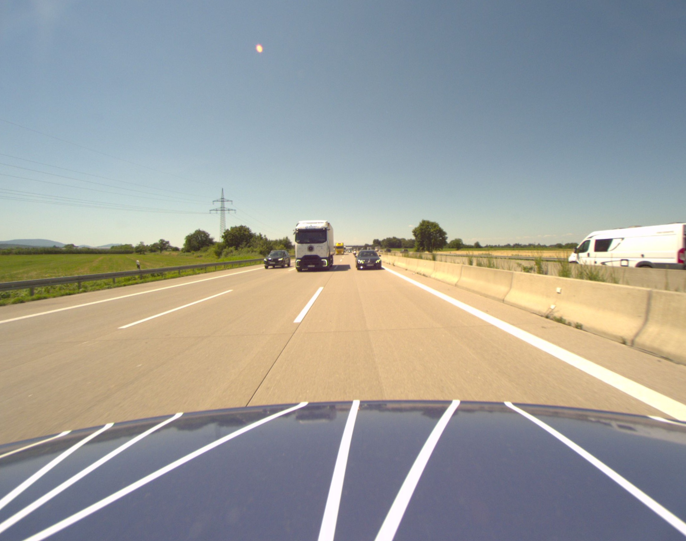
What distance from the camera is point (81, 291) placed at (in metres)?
14.1

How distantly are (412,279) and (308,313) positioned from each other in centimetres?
852

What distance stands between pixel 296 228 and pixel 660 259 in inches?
783

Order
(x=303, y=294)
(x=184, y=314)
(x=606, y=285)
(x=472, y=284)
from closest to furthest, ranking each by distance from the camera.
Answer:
(x=606, y=285) < (x=184, y=314) < (x=472, y=284) < (x=303, y=294)

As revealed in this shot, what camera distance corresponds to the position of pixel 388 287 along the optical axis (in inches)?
484

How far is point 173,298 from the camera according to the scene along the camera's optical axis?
11739mm

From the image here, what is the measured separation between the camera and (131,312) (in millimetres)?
9190

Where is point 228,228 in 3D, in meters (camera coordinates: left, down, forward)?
(30.13, -11.14, 79.04)

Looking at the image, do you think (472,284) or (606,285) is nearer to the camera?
(606,285)

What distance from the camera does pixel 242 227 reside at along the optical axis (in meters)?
79.5

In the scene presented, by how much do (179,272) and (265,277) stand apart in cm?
764

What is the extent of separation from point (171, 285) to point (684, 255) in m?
23.4

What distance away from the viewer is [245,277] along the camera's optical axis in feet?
64.8

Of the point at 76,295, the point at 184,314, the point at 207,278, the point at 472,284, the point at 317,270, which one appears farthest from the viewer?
the point at 317,270

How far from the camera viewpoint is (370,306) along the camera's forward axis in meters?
8.56

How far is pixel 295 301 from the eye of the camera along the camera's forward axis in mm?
9974

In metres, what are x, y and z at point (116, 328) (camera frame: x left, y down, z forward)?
(5.30, 1.33, 7.26)

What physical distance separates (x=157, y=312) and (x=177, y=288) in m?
6.84

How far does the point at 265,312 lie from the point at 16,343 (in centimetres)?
487

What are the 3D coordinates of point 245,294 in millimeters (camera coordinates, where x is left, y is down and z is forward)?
(3864, 918, 11997)

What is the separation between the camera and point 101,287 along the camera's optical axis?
15.5 m

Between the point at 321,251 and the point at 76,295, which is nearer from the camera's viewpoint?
the point at 76,295

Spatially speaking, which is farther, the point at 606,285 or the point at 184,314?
the point at 184,314
